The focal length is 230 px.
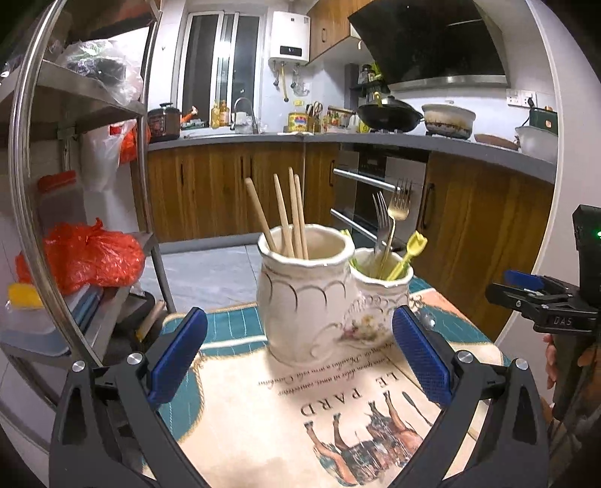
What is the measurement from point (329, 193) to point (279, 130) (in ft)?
3.31

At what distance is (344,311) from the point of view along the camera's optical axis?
19.6cm

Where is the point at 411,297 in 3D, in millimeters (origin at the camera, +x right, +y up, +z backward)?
(184, -83, -333)

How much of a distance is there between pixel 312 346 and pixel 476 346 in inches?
9.47

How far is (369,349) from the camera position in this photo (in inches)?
9.78

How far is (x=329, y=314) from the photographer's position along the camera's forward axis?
18.7 cm

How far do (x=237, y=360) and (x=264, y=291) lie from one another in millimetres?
98

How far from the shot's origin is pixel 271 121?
5.975ft

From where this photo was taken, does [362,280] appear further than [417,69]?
No

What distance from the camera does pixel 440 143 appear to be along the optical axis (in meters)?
0.50

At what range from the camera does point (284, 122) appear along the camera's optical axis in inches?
72.71

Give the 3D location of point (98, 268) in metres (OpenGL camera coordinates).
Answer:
(-0.402, -0.044, -0.338)

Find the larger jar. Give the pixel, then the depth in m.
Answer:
(304, 296), 0.179 m

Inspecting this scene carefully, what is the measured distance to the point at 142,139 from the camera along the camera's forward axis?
0.55 meters

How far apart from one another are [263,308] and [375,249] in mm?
153

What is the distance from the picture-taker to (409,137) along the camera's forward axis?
607 mm

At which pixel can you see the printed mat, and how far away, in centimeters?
(262, 413), 17.0 centimeters

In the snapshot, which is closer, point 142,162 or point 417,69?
point 142,162

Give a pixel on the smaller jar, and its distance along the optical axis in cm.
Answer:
(379, 300), 21.3 cm

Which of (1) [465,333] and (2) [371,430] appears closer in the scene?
(2) [371,430]
